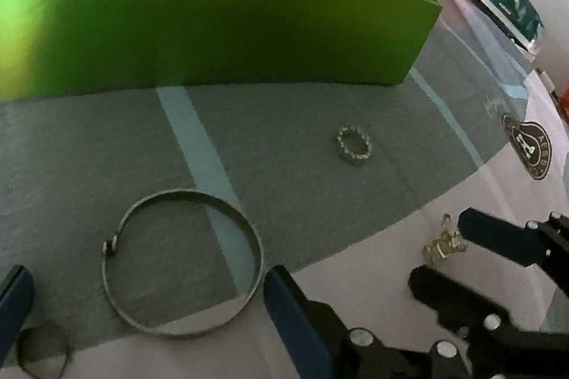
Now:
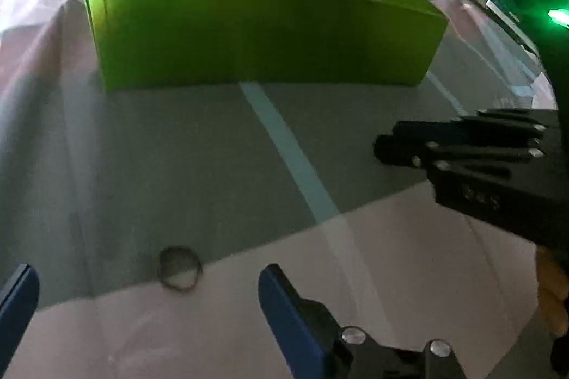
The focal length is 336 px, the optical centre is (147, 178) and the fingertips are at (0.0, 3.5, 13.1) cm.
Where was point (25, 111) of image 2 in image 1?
out of view
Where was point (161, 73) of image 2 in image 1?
[60, 78]
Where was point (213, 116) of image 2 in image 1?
[116, 136]
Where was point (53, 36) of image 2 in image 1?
out of view
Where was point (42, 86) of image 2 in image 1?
out of view
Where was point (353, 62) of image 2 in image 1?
[312, 55]
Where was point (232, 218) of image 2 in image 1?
[116, 285]
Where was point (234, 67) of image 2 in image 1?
[159, 66]
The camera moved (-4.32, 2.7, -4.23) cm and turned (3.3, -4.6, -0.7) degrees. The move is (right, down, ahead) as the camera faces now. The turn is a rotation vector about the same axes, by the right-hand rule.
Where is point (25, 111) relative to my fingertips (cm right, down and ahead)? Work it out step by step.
Match in image 1: out of view, so can't triangulate
Depth by eye ≈ 20.2 cm
Right of the camera ≈ -7.8 cm
Down from the camera ≈ -4.3 cm
From the fingertips = (right, down, depth) − fingertips = (-7.8, -4.3, 20.2) − (0.0, 3.5, 13.1) = (-7.8, -7.8, 7.1) cm
Between the fingers? no
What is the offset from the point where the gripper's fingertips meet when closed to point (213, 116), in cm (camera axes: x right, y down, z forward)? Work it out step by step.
Match in image 1: (116, 136)
Lens distortion: small
Corrected for the turn = (116, 136) rotated by (-3.3, 4.6, 0.7) degrees = (144, 155)
Disparity in x = 144 − 213 = -69 px
Pixels from centre = 144 − 147 = -3 px
Depth = (focal length × move right − pixels from centre × move ahead) ÷ disparity = (336 × (-4.32) − (-3) × (-4.23)) ÷ (-69) = (-1451.52 − 12.69) ÷ (-69) = -1464.21 ÷ (-69) = 21.2 cm
Right of the camera ≈ 4.3 cm
Down from the camera ≈ -4.0 cm
From the fingertips = (right, down, depth) − fingertips = (4.3, -4.0, 21.2) − (0.0, 3.5, 13.1) = (4.3, -7.5, 8.1) cm
Between the fingers? no
